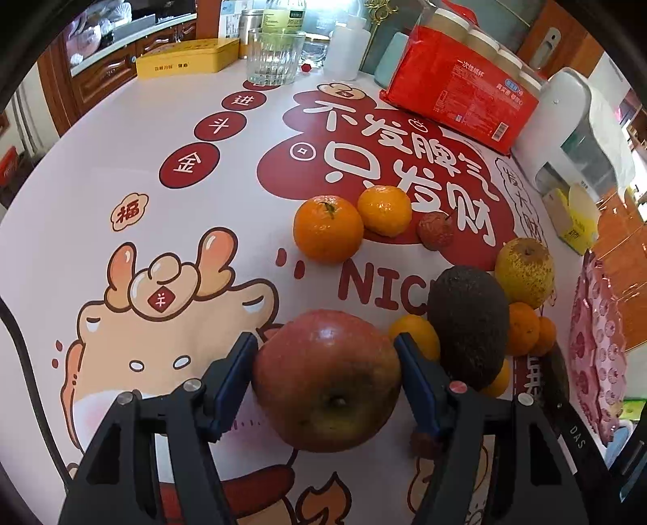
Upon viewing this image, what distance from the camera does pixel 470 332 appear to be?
0.121 metres

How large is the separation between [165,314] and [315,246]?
10.2 cm

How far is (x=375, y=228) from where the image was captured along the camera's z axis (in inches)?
6.77

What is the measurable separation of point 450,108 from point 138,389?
1.602 ft

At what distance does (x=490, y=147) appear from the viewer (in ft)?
1.180

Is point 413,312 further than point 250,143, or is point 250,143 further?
point 250,143

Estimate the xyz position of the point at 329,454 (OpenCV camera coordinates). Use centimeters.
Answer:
(0.4, 10.5, 11.7)

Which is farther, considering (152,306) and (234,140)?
(234,140)

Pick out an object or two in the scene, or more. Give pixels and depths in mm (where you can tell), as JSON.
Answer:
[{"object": "white appliance", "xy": [574, 125]}, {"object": "yellow pear", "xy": [525, 270], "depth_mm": 158}, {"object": "yellow tin", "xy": [186, 60]}, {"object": "large red apple", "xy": [327, 380], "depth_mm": 82}, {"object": "avocado", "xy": [469, 323], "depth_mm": 123}, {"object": "small red lychee", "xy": [435, 232], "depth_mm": 179}]

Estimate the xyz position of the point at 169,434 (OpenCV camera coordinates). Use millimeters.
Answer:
(-42, 44, 48)

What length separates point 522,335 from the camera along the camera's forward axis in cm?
14.3

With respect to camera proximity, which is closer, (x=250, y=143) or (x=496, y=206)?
(x=250, y=143)

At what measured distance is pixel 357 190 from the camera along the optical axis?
0.678ft

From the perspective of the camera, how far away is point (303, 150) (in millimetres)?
217

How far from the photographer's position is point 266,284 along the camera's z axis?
0.154 metres

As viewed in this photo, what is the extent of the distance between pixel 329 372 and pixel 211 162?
0.197 m

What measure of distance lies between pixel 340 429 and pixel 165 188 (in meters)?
0.207

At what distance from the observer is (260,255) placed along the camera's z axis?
0.161m
